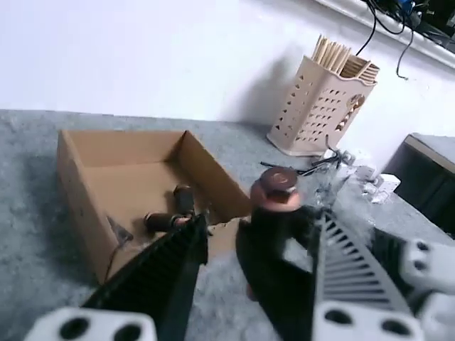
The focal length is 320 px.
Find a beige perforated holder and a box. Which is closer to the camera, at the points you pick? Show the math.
Beige perforated holder: pixel (321, 107), depth ≈ 56.1 cm
Box: pixel (85, 177), depth ≈ 28.0 cm
Comparison: 28.0 < 56.1
Answer: box
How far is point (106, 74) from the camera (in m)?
0.469
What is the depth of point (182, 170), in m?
0.417
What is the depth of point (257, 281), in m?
0.111
